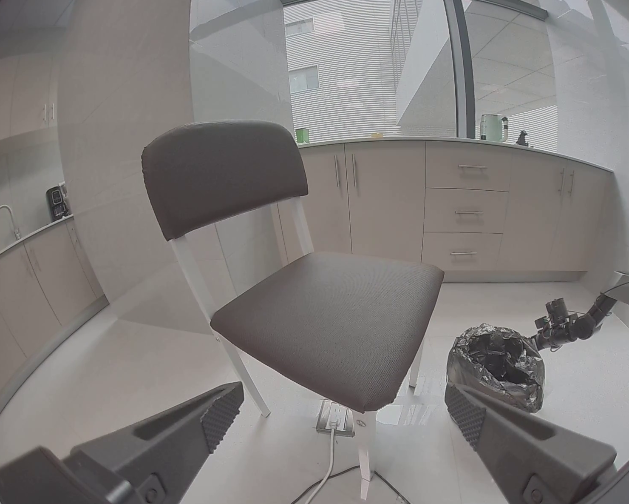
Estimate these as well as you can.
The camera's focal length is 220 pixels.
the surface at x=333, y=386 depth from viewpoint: 9.0 inches
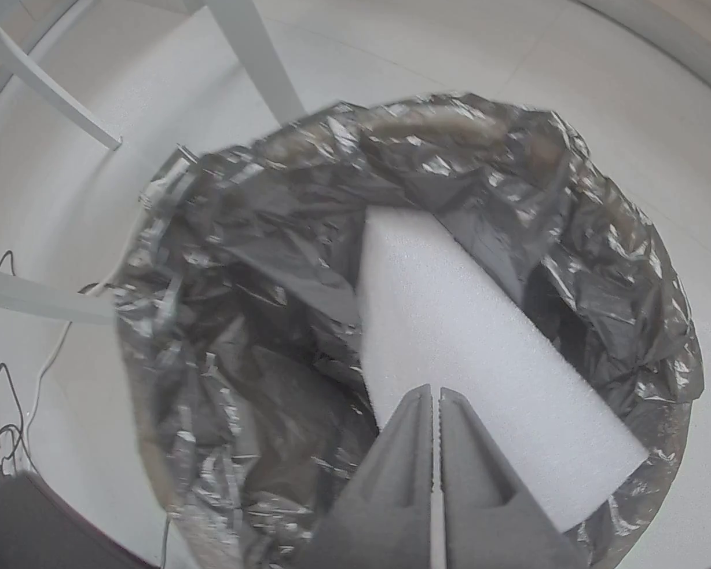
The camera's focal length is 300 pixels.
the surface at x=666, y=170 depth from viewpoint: 11.2 inches
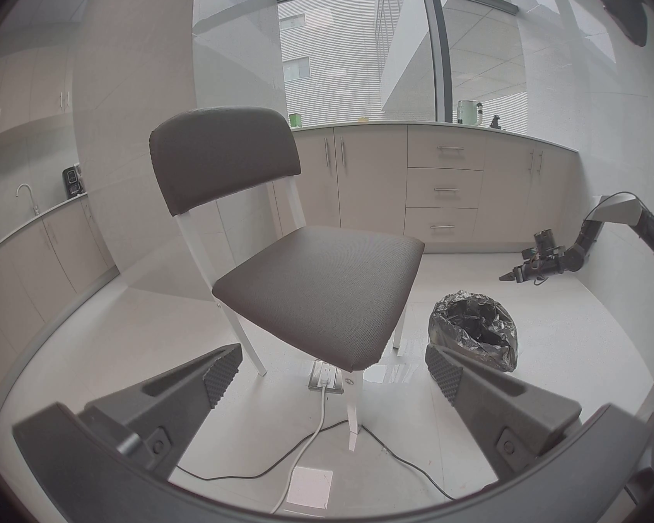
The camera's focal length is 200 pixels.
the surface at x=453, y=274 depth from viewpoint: 40.6 inches
